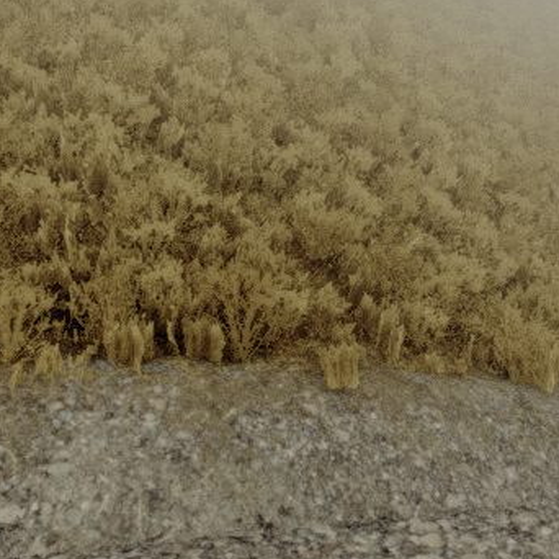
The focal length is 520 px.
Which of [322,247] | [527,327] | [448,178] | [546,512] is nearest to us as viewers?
[546,512]

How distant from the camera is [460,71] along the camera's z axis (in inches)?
431

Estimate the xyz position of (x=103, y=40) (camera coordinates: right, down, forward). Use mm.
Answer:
(-2186, -3013, 6476)

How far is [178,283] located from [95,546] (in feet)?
6.59

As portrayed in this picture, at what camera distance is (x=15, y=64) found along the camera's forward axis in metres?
5.55

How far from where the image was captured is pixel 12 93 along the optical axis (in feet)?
17.8

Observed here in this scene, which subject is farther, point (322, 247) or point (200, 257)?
point (322, 247)

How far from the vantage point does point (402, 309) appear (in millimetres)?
4877

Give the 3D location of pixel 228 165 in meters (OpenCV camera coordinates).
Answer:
(-0.56, -1.26, 5.71)

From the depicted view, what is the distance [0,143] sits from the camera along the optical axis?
4687mm

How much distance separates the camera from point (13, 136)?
4.59 meters

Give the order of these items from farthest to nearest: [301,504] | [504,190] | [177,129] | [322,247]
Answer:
[504,190] → [177,129] → [322,247] → [301,504]

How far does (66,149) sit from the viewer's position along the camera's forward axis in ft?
15.5

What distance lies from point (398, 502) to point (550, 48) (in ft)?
62.5

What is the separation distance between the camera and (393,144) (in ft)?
24.0

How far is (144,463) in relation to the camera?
2884 millimetres

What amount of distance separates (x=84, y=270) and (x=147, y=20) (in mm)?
4635

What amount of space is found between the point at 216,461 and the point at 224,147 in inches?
140

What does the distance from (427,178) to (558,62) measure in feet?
35.6

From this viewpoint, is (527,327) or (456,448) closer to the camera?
(456,448)

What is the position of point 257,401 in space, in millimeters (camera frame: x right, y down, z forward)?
(-136, 778, 3446)

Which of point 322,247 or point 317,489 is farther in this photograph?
point 322,247

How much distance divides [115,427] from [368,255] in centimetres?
278
